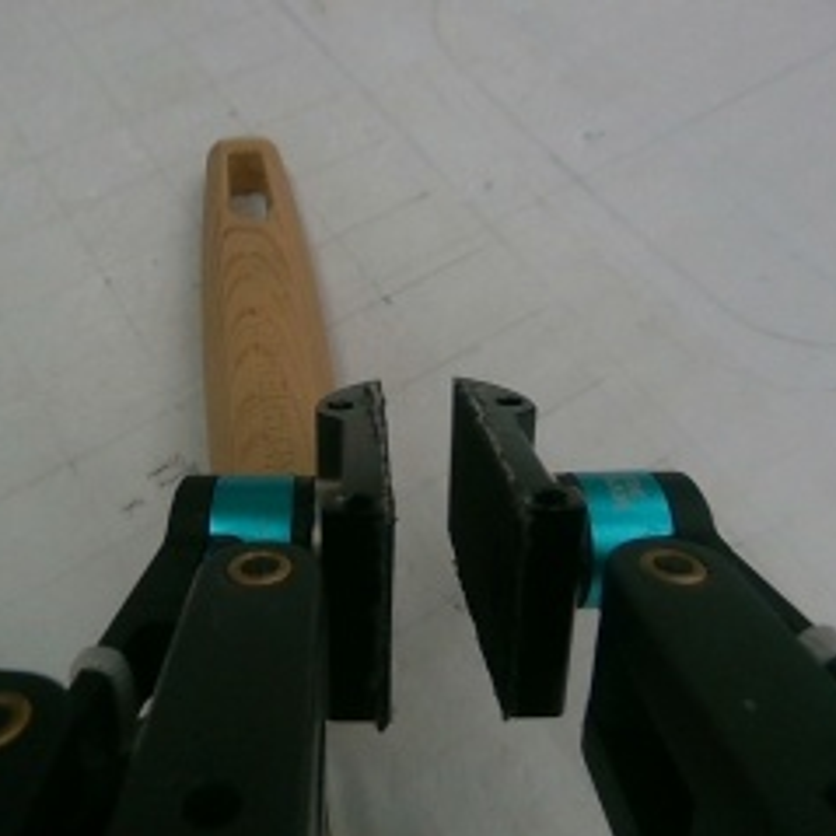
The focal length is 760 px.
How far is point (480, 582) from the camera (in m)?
0.089
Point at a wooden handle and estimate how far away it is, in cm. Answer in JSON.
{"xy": [271, 369], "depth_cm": 12.8}
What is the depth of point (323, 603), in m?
0.068
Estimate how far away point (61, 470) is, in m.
0.142
